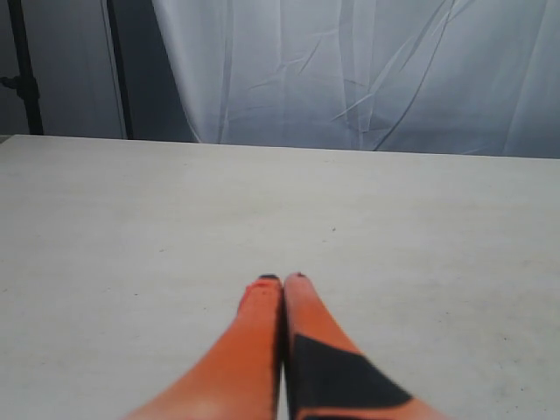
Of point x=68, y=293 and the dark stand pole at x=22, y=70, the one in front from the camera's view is point x=68, y=293.
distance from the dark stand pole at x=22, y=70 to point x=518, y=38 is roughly 76.5 cm
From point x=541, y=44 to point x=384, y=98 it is 24.3 cm.
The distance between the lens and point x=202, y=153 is 64.4 cm.
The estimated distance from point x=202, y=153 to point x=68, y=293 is 30.9 cm.
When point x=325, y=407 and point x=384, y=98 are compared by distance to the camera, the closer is point x=325, y=407.
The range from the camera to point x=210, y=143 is 75.1 cm.
